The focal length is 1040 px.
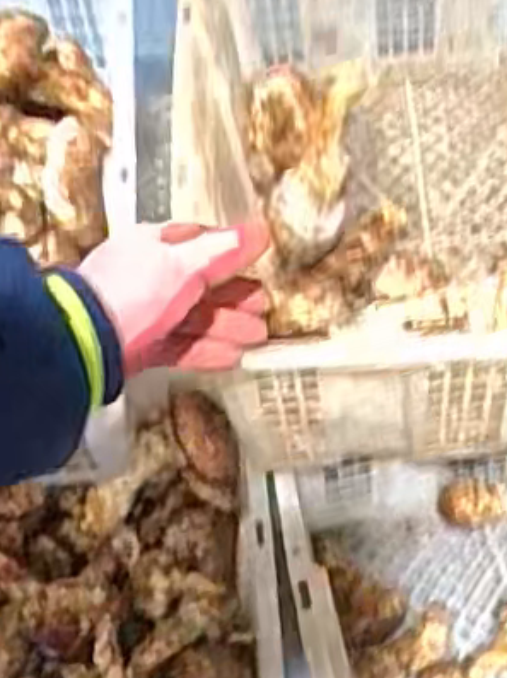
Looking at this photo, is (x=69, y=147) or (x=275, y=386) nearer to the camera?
(x=275, y=386)

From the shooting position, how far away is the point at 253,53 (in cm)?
98.3

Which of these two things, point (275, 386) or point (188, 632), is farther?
point (188, 632)

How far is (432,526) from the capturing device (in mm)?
869

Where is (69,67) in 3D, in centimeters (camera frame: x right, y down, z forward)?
(-14.7, -21.7, 88.7)

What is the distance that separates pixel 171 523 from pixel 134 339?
1.128ft

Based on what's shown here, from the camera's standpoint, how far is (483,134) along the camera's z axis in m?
0.921

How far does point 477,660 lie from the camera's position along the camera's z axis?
0.739 metres

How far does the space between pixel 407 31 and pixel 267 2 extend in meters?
0.131

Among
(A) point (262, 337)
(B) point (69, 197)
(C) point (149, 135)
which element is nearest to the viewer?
(A) point (262, 337)

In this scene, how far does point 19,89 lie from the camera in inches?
33.81

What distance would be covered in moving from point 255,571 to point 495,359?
0.749ft

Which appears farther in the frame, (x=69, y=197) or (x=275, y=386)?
(x=69, y=197)

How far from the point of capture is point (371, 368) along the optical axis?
2.000ft

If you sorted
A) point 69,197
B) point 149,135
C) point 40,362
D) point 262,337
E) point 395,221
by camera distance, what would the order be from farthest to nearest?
1. point 149,135
2. point 395,221
3. point 69,197
4. point 262,337
5. point 40,362

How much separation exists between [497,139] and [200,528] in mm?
429

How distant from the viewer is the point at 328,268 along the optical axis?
79.0cm

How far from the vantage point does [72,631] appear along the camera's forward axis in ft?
2.337

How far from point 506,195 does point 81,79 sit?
0.366m

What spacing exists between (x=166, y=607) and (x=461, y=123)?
0.494m

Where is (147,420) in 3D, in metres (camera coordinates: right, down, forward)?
(-0.079, 0.062, 0.786)

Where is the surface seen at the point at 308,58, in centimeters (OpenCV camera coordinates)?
(5.2, -25.4, 98.6)

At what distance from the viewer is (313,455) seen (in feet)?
2.373
